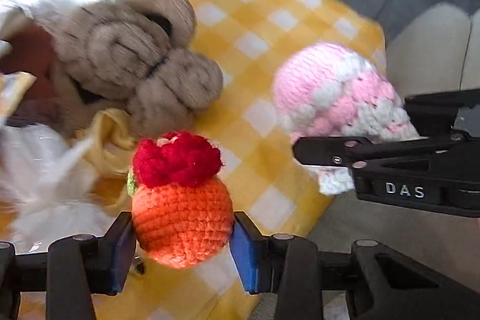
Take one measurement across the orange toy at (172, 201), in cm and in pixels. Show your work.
True size ~ 3.4 cm
Endpoints: (132, 211), (226, 189)
Size in the image = sqrt((226 - 132)**2 + (211 - 189)**2) = 97 px
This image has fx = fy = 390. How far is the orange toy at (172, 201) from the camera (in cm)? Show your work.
Depth = focal length * true size / size in the image = 390 * 3.4 / 97 = 13.7 cm
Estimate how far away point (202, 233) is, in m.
0.125
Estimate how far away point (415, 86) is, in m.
0.444
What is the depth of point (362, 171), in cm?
17.6
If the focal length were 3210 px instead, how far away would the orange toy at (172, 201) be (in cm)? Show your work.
Depth = focal length * true size / size in the image = 3210 * 3.4 / 97 = 112.5 cm
